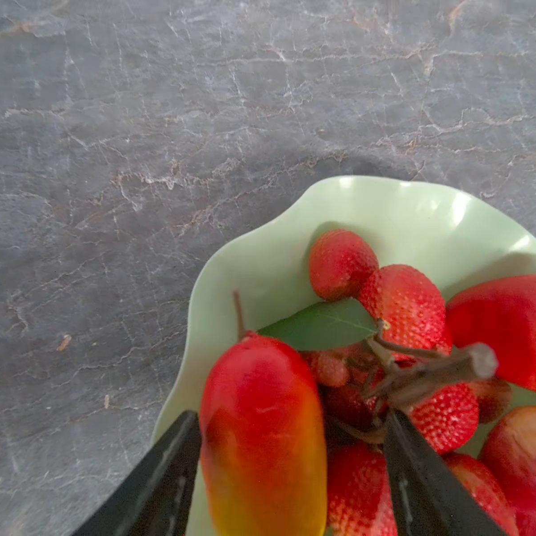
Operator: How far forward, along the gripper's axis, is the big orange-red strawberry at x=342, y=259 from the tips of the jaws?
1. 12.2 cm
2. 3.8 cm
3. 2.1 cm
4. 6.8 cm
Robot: 4
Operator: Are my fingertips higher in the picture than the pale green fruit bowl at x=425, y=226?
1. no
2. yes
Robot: 1
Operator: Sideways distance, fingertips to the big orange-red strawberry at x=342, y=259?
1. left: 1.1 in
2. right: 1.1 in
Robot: 2
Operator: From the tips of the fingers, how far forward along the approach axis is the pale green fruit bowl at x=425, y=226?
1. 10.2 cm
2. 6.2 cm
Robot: 1
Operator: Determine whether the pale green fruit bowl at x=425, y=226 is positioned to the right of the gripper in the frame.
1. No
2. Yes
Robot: 2
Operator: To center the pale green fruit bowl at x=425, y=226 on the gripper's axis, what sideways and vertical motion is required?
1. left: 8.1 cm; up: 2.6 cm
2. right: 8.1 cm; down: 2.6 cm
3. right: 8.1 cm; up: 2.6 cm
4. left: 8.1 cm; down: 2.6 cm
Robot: 3
